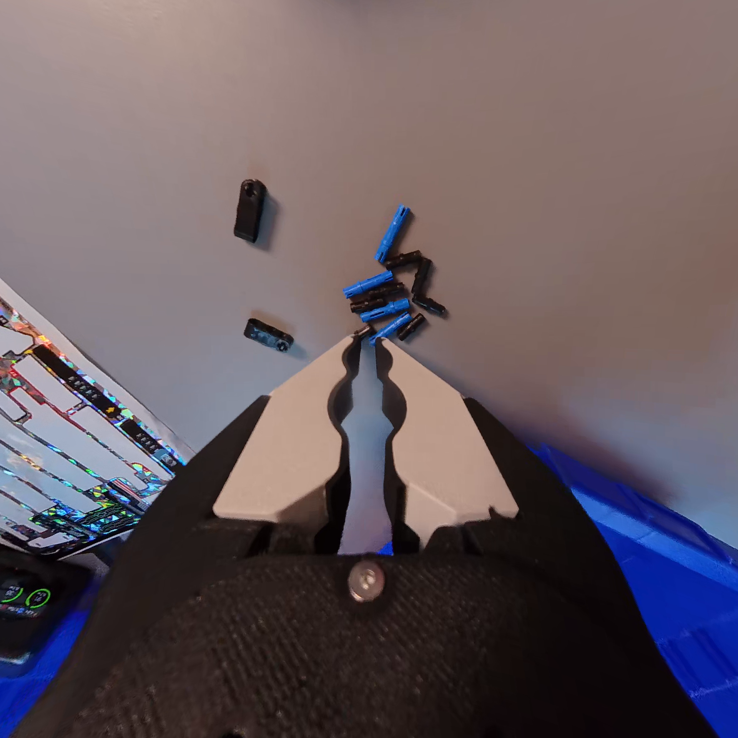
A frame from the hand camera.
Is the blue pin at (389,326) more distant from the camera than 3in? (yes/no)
yes
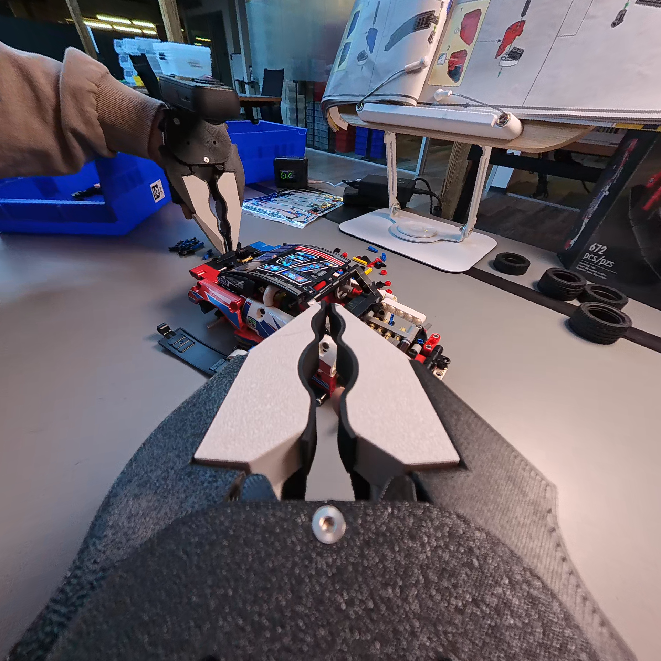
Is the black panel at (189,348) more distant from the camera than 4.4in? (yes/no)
yes
